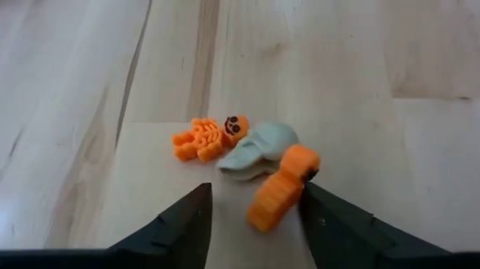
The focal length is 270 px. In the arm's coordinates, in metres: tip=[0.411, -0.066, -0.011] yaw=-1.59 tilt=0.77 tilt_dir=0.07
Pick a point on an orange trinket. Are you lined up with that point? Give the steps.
Orange trinket: pixel (282, 187)
Where the gripper would land if lowered straight down: (257, 195)
Gap right in the picture ≈ 0.008 m
Gap up in the picture ≈ -0.002 m
Picture right, in the arm's axes = (cos(yaw), sin(yaw)) = (cos(-1.59), sin(-1.59)) = (-0.019, -1.000)
Picture up, in the arm's axes = (-sin(yaw), cos(yaw)) = (1.000, -0.019)
Move = gap right × picture right + gap up × picture up = 0.008 × (-0.019, -1.000) + (-0.002) × (1.000, -0.019) = (-0.002, -0.008) m
New position = tip + move = (0.411, -0.066) + (-0.002, -0.008) = (0.409, -0.074) m
Distance to move = √((-0.002)² + (-0.008)²) = 0.008 m
Lined up (within 0.02 m)? 0.008 < 0.02, so yes
